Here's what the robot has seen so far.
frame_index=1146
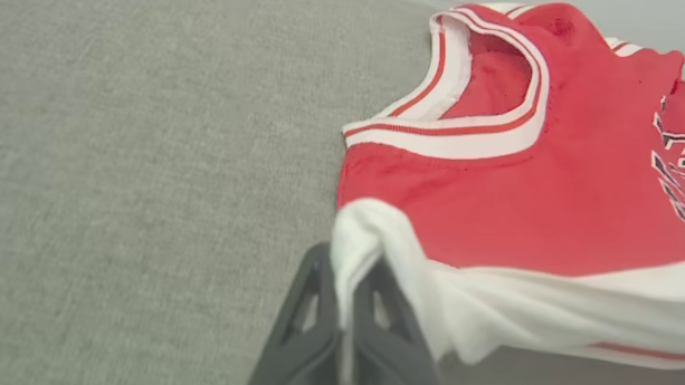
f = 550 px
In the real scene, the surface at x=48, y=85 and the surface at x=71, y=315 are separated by 11 centimeters, point to point.
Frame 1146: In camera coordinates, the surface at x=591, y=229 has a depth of 23 centimeters.
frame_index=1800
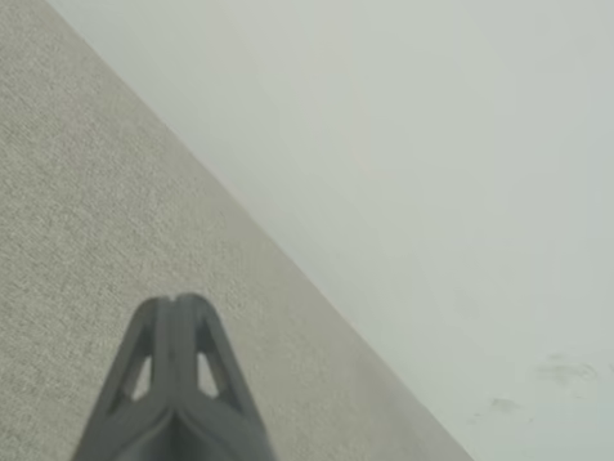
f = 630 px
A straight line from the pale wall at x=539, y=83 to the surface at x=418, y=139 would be 12 centimeters long.
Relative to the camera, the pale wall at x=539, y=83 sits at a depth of 66 centimeters.
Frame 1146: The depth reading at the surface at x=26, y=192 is 19 centimeters.
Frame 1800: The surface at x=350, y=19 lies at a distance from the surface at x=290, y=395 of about 38 centimeters.
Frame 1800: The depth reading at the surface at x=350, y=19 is 61 centimeters.
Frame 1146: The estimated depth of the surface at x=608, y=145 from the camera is 27 centimeters.
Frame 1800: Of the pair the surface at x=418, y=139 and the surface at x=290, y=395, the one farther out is the surface at x=418, y=139.
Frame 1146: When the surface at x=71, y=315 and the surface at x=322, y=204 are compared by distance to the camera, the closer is the surface at x=71, y=315.
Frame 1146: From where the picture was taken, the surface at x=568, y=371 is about 19 centimeters away.
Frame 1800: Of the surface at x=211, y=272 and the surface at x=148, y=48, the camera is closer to the surface at x=211, y=272.
